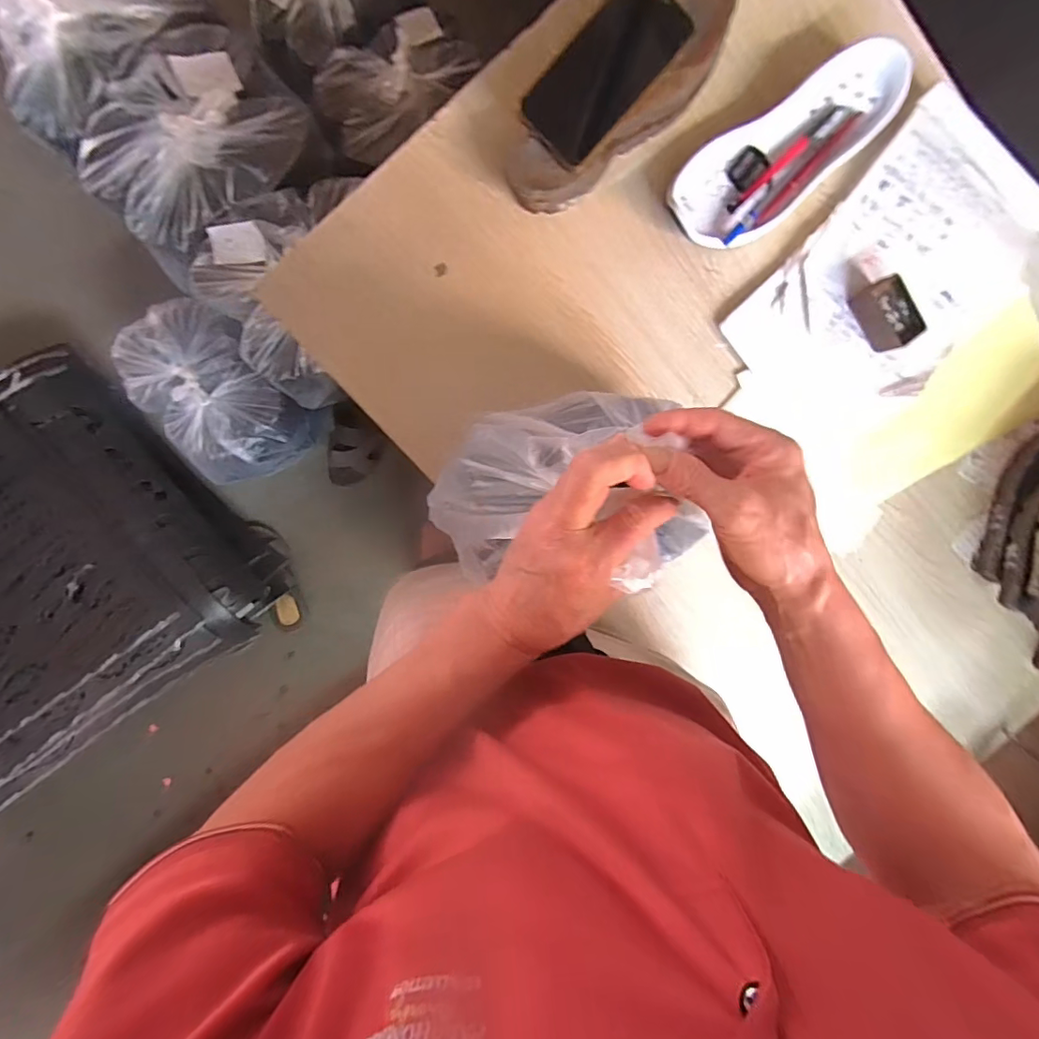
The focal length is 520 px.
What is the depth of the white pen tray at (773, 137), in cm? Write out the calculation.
Opposite edges: (682, 232), (907, 49)
Physical size ≈ 28.6 cm
Size in pixels = sqrt((907 - 682)^2 + (232 - 49)^2) = 290 px
Depth = focal length * physical size / size in pixels = 520 * 28.6 / 290 = 51.3 cm
